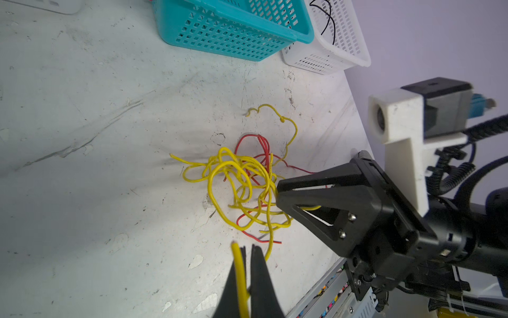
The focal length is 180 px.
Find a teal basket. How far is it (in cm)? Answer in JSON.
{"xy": [270, 29], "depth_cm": 23.7}
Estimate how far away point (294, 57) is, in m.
0.395
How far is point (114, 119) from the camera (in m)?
0.202
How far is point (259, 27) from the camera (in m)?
0.224
